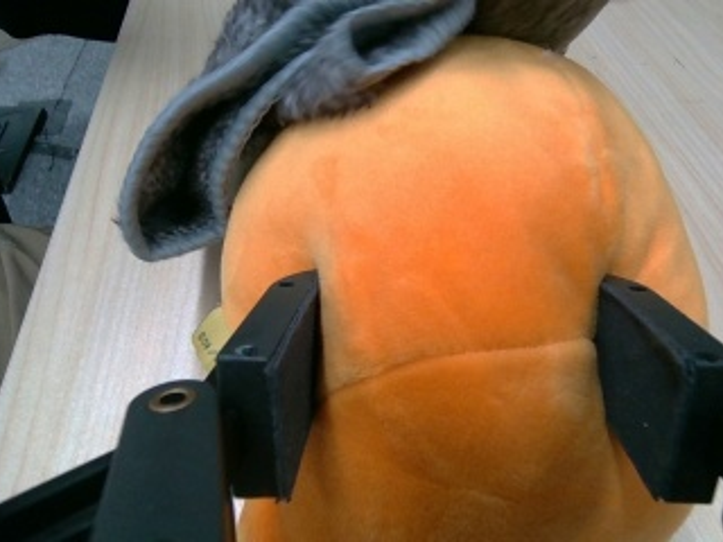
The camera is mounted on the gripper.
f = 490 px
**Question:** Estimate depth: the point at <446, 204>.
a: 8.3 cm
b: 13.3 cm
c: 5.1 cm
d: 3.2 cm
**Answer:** a

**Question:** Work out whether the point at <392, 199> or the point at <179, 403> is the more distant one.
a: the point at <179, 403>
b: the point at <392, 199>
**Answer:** b

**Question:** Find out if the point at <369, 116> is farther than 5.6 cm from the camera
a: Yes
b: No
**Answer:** a

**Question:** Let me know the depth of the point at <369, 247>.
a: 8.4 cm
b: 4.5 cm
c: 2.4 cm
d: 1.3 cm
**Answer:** a

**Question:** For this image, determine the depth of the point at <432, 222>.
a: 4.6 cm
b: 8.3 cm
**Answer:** b

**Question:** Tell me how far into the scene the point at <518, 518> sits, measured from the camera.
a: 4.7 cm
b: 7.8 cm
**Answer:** b

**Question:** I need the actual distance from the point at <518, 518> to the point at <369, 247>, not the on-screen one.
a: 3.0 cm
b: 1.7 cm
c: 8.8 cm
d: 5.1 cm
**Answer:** d

